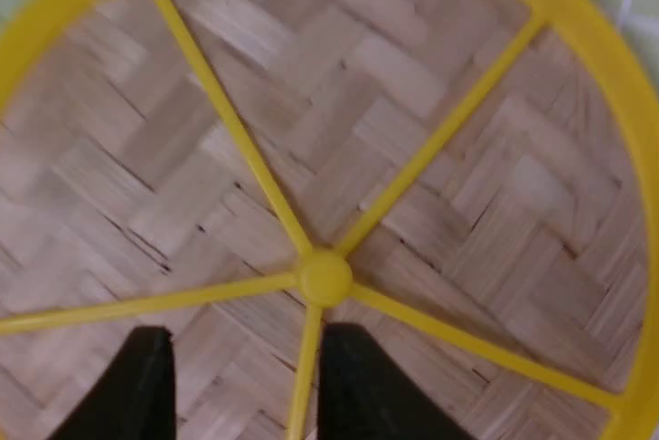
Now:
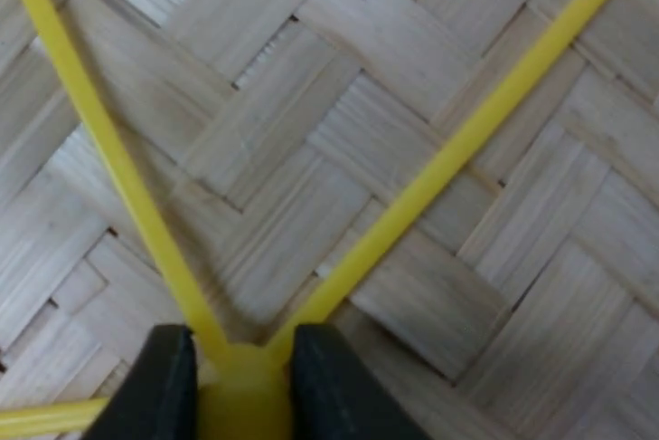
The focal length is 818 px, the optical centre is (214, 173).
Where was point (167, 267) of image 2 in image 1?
moved
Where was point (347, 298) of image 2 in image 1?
moved
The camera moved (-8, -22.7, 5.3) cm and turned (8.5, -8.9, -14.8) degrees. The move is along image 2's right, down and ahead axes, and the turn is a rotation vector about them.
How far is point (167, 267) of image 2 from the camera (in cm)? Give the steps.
Match in image 1: it moved, so can't triangulate
Depth by eye ~ 11.2 cm
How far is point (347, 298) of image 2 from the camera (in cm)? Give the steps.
Match in image 1: it moved, so can't triangulate
Depth by eye ~ 11.6 cm
